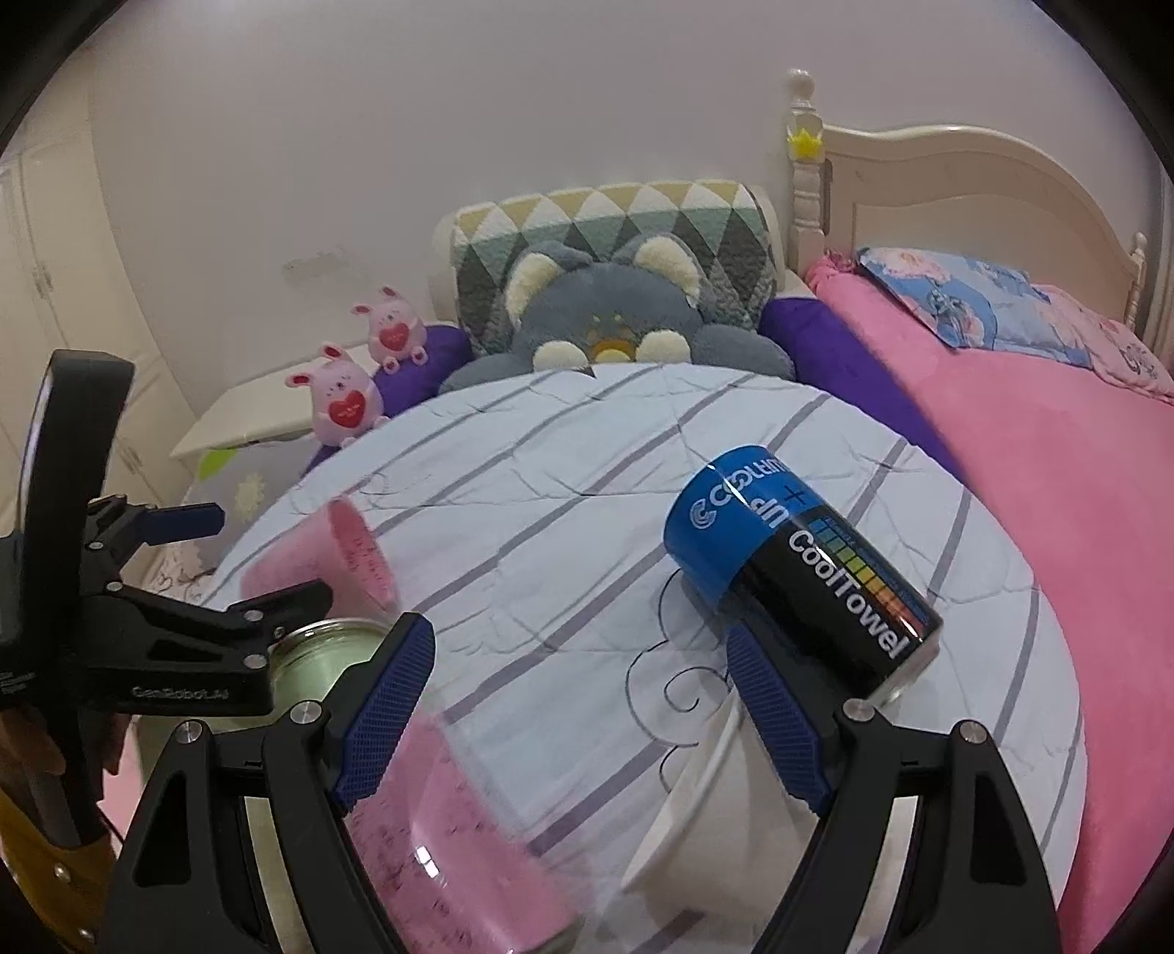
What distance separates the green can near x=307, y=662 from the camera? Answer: 12.2 cm
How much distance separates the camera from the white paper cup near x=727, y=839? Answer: 8.1 cm
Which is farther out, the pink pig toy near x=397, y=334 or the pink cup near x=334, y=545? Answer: the pink pig toy
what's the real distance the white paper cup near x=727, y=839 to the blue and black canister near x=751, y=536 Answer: 10.1 cm
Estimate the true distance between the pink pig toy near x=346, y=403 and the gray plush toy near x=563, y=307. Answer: 40.0 cm
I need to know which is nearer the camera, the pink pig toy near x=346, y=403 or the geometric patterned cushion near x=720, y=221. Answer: the pink pig toy
